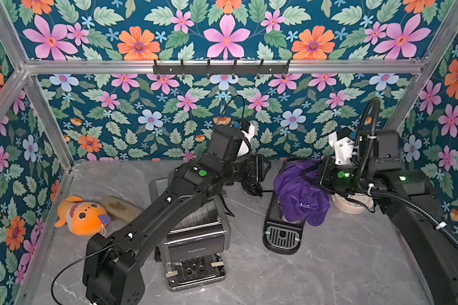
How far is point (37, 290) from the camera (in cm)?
91.9
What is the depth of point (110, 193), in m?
1.142
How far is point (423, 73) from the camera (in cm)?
95.4
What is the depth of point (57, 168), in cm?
121.7
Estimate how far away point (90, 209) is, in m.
0.972
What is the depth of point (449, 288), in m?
0.441
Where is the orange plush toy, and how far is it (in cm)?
(87, 218), 95.6 cm
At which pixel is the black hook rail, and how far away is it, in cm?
(235, 69), 93.3 cm
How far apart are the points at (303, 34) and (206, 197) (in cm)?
59.6
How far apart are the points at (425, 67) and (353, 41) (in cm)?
23.5
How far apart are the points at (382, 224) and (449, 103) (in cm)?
40.2
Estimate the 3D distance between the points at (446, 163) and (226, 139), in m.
0.702
